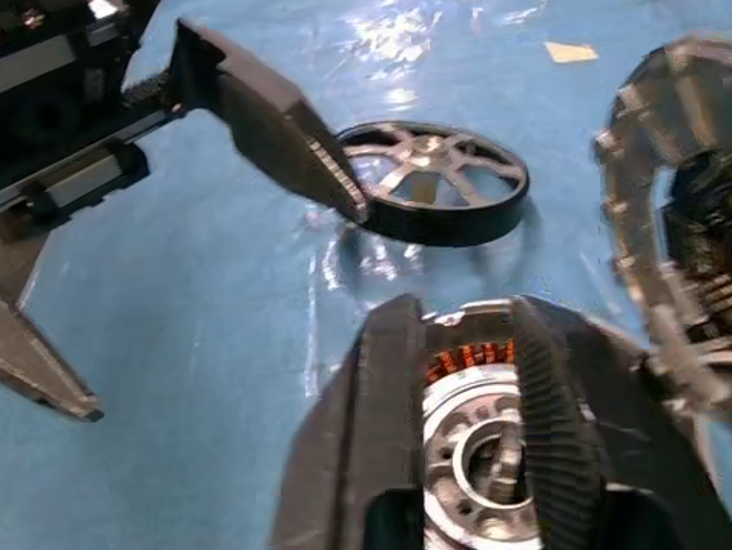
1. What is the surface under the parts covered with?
A shiny blue covering
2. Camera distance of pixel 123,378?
23.8cm
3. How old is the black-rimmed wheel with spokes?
Can't tell its age from the photo.
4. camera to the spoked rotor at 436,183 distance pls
23.7cm
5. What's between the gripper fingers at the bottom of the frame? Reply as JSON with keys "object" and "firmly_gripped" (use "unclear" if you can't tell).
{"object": "round metal part with copper windings", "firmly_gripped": "unclear"}
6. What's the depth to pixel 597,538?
6.4cm
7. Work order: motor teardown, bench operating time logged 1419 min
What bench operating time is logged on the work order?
1419 min
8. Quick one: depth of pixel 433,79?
36.1cm
